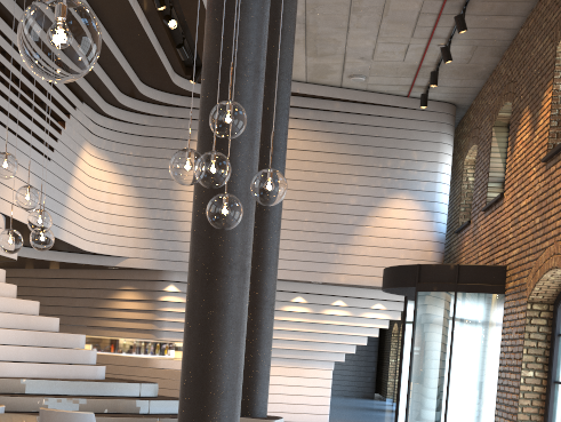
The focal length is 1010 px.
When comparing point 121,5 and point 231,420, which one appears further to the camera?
point 121,5

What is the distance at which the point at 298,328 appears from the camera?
19.6 metres

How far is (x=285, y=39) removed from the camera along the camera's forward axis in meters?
10.7

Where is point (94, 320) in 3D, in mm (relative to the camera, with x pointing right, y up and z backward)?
(-3602, -2085, -19338)

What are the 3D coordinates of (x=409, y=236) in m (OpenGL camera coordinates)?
(2.35, -0.49, -19.04)

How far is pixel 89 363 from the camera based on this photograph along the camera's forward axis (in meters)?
11.8

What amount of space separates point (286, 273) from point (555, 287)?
6.89 metres

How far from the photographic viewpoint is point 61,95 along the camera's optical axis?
51.4ft

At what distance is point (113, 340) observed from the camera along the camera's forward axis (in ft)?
64.3

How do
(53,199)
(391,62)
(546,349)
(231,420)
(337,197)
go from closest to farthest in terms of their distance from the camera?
1. (231,420)
2. (546,349)
3. (53,199)
4. (391,62)
5. (337,197)

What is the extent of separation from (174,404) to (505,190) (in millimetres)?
6083

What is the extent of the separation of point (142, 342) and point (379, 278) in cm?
467

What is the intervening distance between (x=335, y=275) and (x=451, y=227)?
10.3 feet

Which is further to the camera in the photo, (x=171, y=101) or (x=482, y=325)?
(x=171, y=101)

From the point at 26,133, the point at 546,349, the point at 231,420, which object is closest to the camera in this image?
the point at 231,420

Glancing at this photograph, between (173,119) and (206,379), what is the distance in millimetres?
12926

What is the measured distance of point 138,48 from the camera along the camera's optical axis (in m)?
15.7

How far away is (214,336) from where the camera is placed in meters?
5.86

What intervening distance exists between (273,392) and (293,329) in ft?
4.30

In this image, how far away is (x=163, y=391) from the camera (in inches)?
728

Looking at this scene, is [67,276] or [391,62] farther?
[67,276]

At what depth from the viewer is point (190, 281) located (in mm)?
5997

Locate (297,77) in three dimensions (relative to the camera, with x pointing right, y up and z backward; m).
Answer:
(0.27, 2.26, -18.28)
